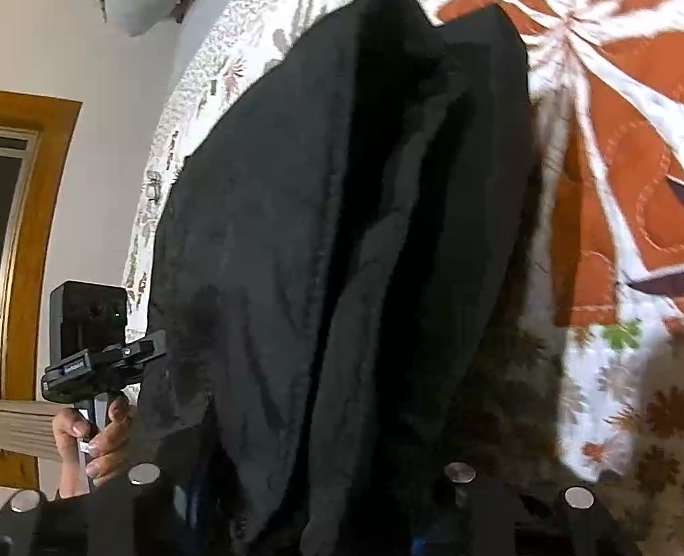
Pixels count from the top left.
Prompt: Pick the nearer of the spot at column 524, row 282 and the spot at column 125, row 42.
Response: The spot at column 524, row 282 is closer.

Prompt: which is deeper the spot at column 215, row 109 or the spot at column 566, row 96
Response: It would be the spot at column 215, row 109.

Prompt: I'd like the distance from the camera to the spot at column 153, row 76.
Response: Maybe 1.647 meters.

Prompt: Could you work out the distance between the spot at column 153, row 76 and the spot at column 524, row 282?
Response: roughly 2.037 meters

